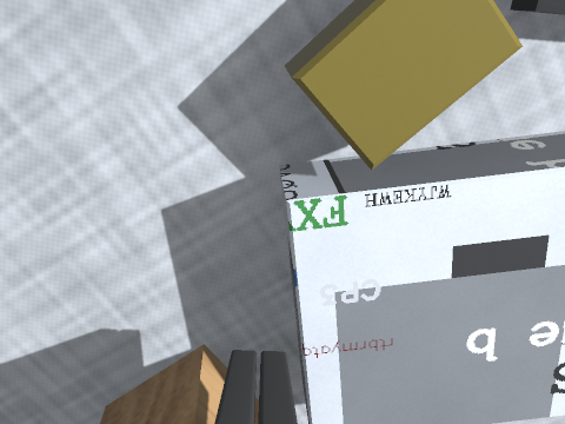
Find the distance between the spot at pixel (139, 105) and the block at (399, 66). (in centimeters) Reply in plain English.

Around 7.1cm, point to point.

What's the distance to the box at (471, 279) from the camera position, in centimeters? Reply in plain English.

Around 13.1cm.

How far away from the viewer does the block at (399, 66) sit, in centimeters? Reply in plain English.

Around 11.1cm.

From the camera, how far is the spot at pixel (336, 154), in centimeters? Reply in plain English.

I'd say 14.5cm.

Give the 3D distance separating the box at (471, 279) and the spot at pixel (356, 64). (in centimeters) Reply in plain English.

6.5cm or so.

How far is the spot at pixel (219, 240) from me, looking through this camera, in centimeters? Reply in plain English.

It's roughly 15.4cm from the lens.

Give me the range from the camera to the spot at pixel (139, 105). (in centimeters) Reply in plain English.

About 13.5cm.

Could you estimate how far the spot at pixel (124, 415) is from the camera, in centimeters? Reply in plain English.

The depth is 16.4cm.

